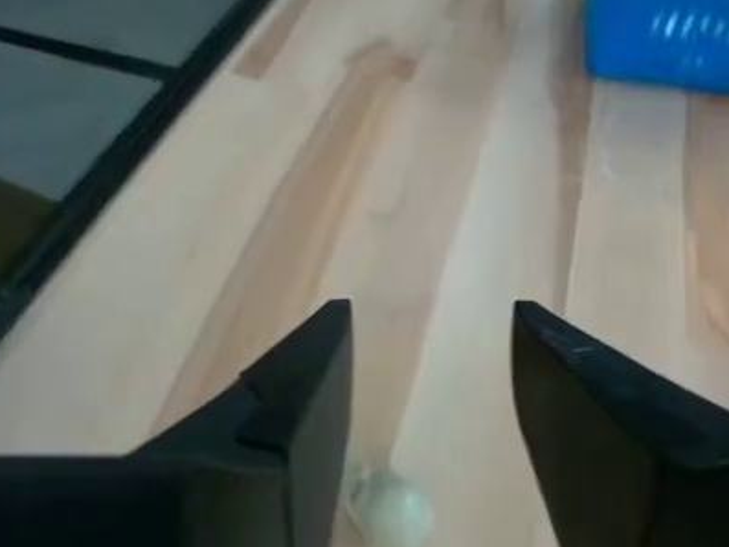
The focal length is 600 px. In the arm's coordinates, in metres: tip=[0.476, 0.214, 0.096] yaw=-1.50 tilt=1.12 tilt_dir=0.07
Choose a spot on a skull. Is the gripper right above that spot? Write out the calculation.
Skull: at (390, 509)
Where the gripper would land: (425, 493)
Gap right in the picture: about -0.010 m
Gap up in the picture: about -0.005 m
Picture right, in the arm's axes = (cos(yaw), sin(yaw)) = (cos(-1.50), sin(-1.50)) = (0.071, -0.997)
Picture up, in the arm's axes = (-sin(yaw), cos(yaw)) = (0.997, 0.071)
Move = gap right * picture right + gap up * picture up = -0.010 * (0.071, -0.997) + (-0.005) * (0.997, 0.071) = (-0.006, 0.010) m
New position = tip + move = (0.476, 0.214) + (-0.006, 0.010) = (0.470, 0.224) m
Distance to move = sqrt((-0.006)^2 + 0.010^2) = 0.012 m
Lined up (within 0.02 m)? 0.012 < 0.02, so yes
